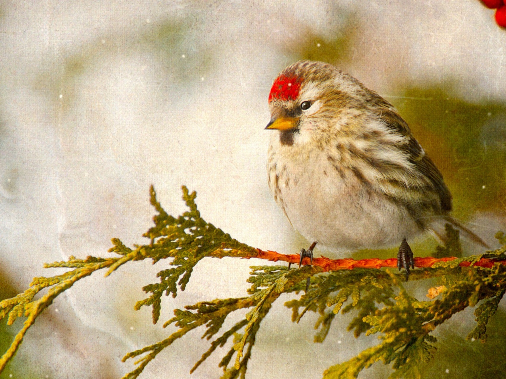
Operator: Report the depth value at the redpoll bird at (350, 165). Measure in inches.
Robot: 8.7 in
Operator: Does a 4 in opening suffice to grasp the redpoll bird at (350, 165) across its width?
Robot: yep
